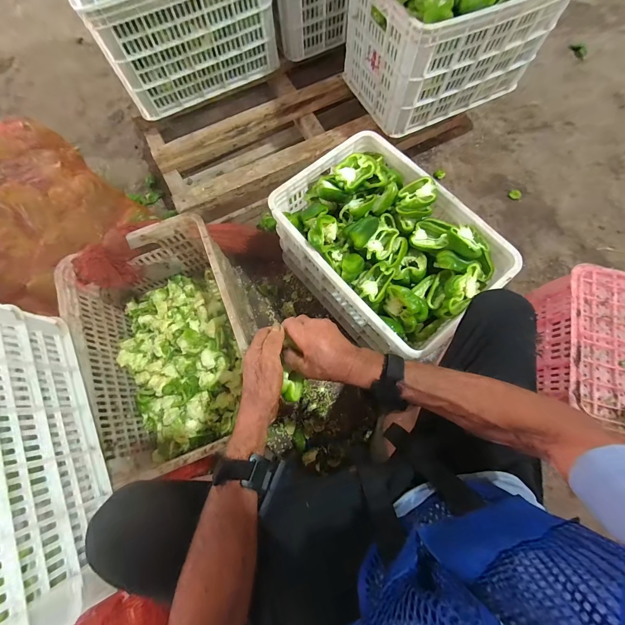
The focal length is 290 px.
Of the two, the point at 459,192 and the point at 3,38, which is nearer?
the point at 459,192

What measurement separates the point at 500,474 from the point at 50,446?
2.210 ft

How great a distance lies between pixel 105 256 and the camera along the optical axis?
64.9 cm

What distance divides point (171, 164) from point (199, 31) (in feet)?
1.17

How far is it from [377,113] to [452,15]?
29.1cm

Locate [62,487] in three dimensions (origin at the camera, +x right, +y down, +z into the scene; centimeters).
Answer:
(-38.3, 26.8, 44.1)

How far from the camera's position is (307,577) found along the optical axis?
0.33 meters

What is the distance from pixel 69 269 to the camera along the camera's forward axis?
658 millimetres

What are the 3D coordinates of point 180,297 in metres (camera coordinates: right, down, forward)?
(-0.354, -0.040, 0.773)

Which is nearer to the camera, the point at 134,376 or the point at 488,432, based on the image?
the point at 488,432

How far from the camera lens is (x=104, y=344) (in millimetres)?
682

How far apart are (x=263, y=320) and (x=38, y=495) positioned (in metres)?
0.58

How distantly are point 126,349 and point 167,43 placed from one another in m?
0.83

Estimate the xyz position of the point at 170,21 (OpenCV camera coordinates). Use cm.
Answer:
(-36.9, -75.7, 74.8)

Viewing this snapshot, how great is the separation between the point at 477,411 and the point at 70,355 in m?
0.72

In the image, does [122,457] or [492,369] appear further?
[122,457]

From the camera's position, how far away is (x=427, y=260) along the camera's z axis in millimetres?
695

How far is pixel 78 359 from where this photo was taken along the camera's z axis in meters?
0.59

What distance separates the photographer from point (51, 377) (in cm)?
51.7

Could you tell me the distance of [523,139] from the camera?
109.9cm

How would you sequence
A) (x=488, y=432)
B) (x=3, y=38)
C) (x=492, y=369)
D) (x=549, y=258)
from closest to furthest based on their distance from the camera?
(x=488, y=432) < (x=492, y=369) < (x=549, y=258) < (x=3, y=38)

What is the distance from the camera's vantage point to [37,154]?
0.84 metres

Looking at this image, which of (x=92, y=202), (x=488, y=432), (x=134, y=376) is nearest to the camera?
(x=488, y=432)
